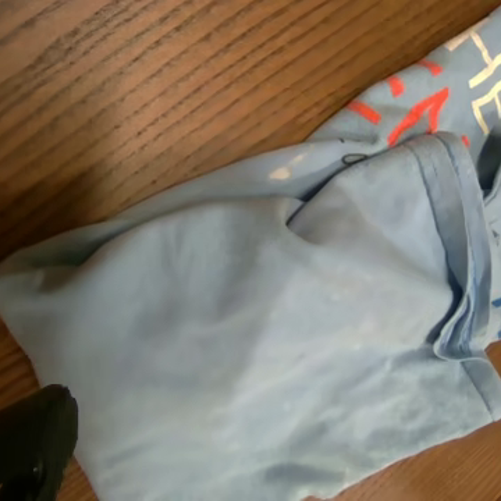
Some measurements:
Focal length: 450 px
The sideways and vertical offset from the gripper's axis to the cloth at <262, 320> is 1.4cm to the left and 4.8cm down.
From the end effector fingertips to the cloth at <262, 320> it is 11.5cm.
